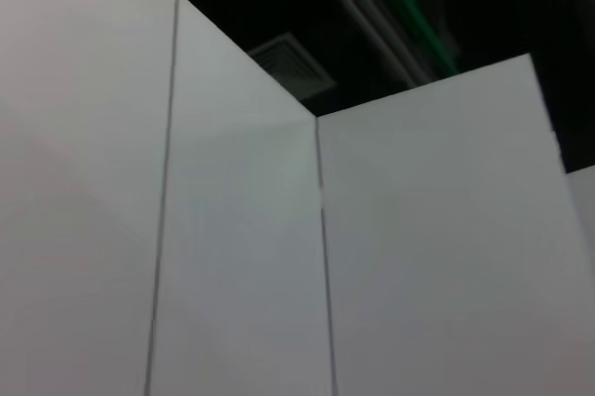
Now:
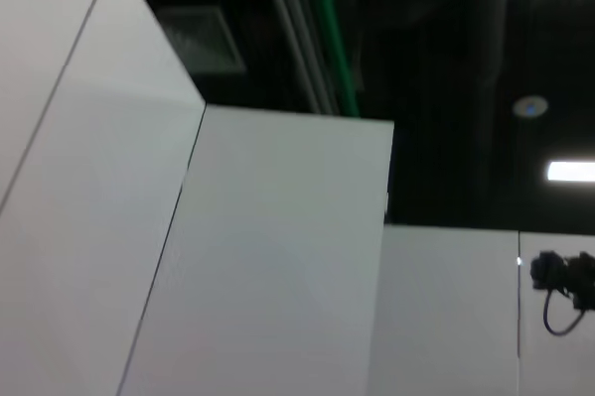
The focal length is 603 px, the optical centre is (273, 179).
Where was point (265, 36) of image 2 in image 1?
[343, 42]
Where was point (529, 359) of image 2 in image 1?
out of view
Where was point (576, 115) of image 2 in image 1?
out of view
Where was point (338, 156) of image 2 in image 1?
[477, 113]
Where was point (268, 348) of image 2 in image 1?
[485, 349]
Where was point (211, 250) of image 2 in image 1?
[377, 262]
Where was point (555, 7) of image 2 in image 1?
out of view
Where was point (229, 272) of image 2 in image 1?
[407, 279]
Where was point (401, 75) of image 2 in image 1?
[497, 24]
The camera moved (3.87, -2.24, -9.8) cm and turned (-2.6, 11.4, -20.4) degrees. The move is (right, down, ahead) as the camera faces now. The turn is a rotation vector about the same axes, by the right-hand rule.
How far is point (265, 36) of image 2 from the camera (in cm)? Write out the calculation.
Match in image 1: (343, 42)
Lens distortion: small
Corrected for the turn = (343, 42) rotated by (2.6, -11.4, 20.4) degrees = (273, 27)
Disparity in y = 27 − 36 = -9 px, too small to triangulate
Estimated depth ≈ 293.2 cm
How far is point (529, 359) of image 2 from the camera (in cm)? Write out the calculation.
Match in image 1: out of view, so can't triangulate
Estimated depth ≈ 163.1 cm
